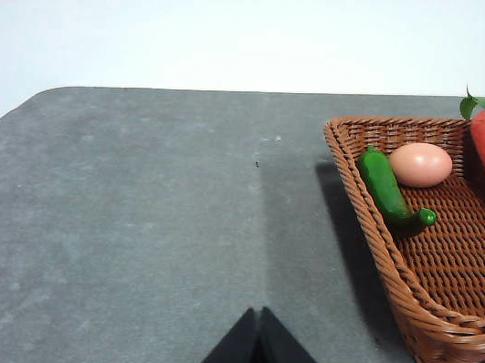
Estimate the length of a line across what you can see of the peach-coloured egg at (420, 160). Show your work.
Real span ≈ 4.3 cm
Edge pixels: (419, 143), (422, 187)
Span in the image = sqrt((422 - 419)^2 + (187 - 143)^2) = 44 px
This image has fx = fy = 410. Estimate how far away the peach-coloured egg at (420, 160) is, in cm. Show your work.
Depth = focal length * real span / span in the image = 410 * 4.3 / 44 = 40.1 cm
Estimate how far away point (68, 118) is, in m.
0.578
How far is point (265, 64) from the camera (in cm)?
69.0
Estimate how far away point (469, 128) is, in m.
0.419
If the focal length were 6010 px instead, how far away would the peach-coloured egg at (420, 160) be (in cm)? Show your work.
Depth = focal length * real span / span in the image = 6010 * 4.3 / 44 = 587.3 cm
